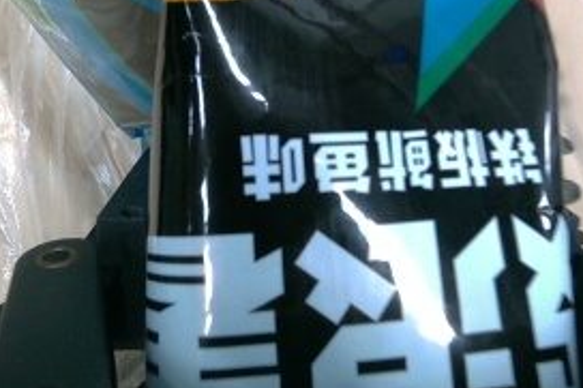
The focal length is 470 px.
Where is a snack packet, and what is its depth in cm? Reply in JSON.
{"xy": [359, 151], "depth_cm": 6.3}
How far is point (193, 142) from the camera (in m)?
0.061
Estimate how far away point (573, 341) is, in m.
0.064
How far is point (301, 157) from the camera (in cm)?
6.2
